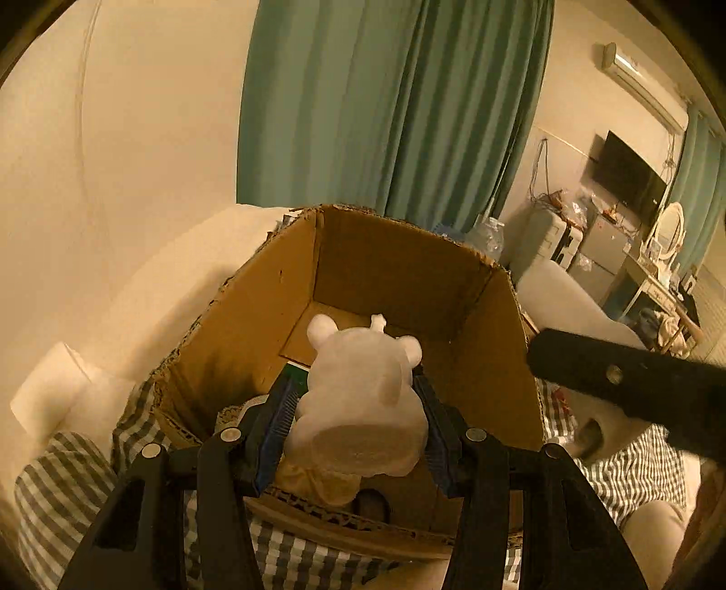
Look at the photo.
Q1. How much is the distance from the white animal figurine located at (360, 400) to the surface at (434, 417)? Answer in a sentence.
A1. Measured point to point, the white animal figurine located at (360, 400) and the surface at (434, 417) are 0.03 m apart.

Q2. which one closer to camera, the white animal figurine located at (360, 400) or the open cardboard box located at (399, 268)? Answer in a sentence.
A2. When the white animal figurine located at (360, 400) and the open cardboard box located at (399, 268) are compared by distance to the camera, the closer is the white animal figurine.

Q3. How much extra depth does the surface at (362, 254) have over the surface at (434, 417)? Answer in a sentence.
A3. The distance from the camera to the surface at (362, 254) minus the distance to the surface at (434, 417) comes out to 0.21 m.

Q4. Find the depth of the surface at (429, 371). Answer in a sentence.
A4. The distance between the lens and the surface at (429, 371) is 0.31 m.

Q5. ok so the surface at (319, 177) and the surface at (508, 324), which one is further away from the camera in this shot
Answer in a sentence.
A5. Measured from the camera, the farther of the surface at (319, 177) and the surface at (508, 324) is the surface at (319, 177).

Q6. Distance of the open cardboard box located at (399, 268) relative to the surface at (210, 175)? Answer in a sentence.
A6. As the crow flies, the surface at (210, 175) to the open cardboard box located at (399, 268) is 0.37 m.

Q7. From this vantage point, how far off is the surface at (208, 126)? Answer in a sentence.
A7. From where the picture was taken, the surface at (208, 126) is about 0.34 m away.

